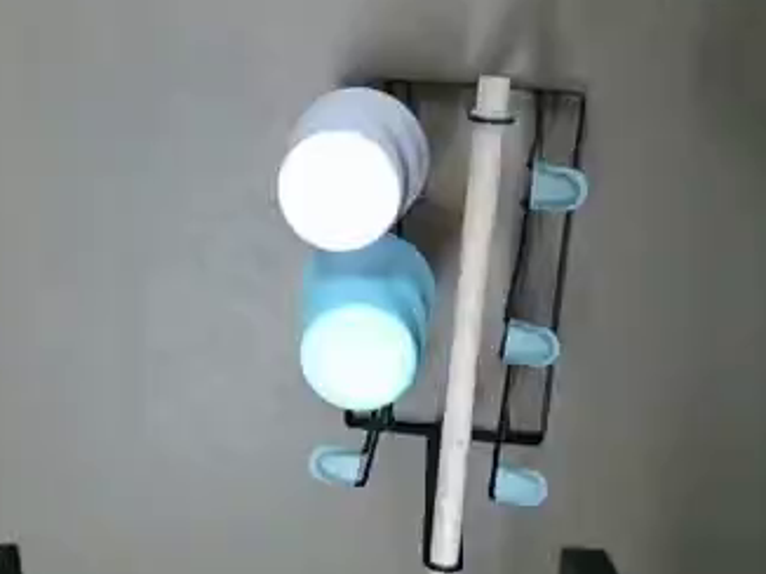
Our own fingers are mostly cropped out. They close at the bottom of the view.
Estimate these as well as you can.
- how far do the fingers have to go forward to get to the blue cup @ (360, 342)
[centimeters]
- Roughly 27.2 centimeters ahead of the tips.
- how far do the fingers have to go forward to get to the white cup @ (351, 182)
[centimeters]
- Roughly 26.6 centimeters ahead of the tips.
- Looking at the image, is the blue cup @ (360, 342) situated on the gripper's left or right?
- Easy: right.
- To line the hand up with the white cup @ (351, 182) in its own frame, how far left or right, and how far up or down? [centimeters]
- It's 0.7 centimeters right and 5.5 centimeters up.
